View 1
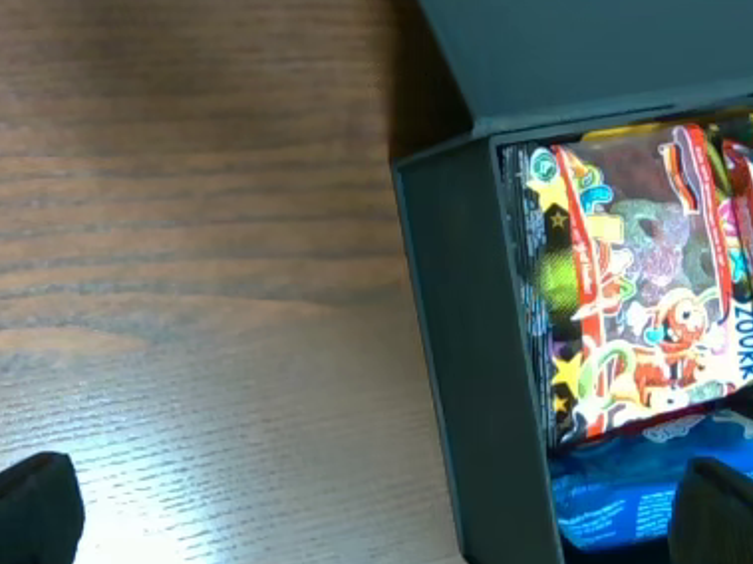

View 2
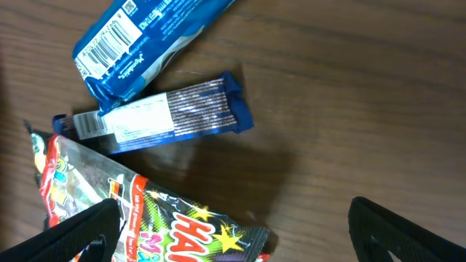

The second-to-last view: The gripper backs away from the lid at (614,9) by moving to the left.
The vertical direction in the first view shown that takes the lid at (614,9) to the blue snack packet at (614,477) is down.
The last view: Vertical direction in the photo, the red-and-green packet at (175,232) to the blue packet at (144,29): up.
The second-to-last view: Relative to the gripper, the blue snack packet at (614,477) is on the right.
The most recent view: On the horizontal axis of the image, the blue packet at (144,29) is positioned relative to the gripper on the left.
